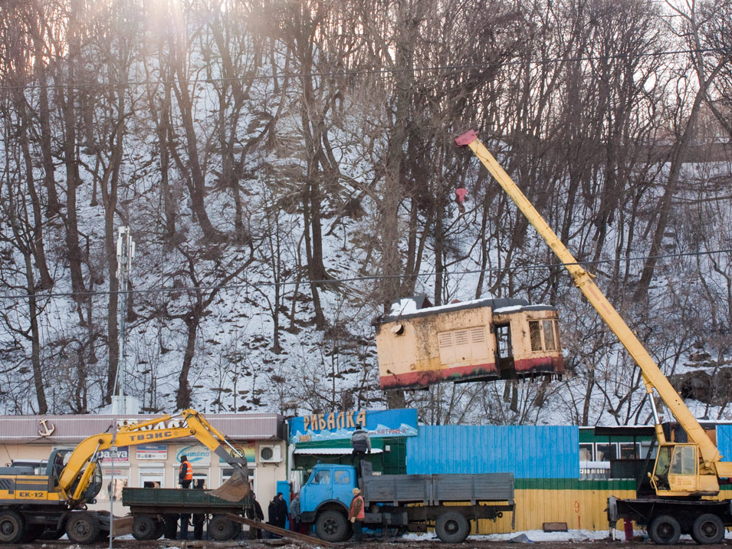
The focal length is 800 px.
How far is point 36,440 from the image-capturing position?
86.5ft

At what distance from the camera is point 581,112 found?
41.6 m

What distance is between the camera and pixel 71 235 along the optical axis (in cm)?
4100

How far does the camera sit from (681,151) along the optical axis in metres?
41.5

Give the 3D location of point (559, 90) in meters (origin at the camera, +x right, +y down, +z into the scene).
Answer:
(10.31, -9.84, 42.45)

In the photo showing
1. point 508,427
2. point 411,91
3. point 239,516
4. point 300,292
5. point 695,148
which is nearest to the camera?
point 239,516

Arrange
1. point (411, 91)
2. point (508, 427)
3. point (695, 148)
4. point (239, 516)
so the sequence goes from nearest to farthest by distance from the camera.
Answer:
point (239, 516) < point (508, 427) < point (411, 91) < point (695, 148)

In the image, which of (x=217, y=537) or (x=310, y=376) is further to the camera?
(x=310, y=376)

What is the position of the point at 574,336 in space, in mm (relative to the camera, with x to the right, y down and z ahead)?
(8601, 2545, 32806)

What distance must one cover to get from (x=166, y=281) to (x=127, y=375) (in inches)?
234

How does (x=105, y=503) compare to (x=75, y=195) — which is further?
(x=75, y=195)

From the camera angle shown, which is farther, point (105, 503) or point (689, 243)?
point (689, 243)

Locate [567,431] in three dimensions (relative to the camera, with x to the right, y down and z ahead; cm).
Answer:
(629, 489, 2481)

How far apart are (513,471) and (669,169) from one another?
32080 mm

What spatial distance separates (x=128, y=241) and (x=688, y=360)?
2504 cm

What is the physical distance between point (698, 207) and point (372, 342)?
67.7 feet

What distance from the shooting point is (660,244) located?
41.8m

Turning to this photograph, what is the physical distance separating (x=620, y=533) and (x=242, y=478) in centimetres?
1162

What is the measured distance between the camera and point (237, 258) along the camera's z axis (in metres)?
41.9

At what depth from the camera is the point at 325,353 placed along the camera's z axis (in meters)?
37.4

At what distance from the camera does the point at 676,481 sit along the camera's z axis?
20903 mm

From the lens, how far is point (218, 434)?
20.9m

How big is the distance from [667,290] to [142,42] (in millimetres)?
30730
